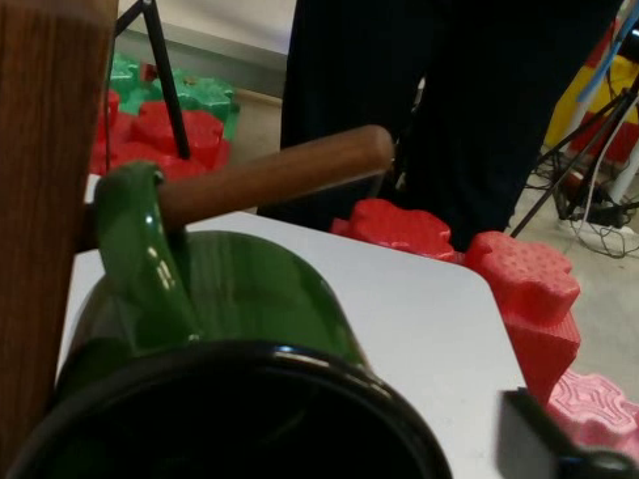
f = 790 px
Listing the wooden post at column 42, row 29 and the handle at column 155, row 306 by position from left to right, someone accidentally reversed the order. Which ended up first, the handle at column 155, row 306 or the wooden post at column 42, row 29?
The handle.
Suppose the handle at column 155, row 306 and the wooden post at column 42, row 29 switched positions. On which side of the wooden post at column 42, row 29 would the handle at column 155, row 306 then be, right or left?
Left.
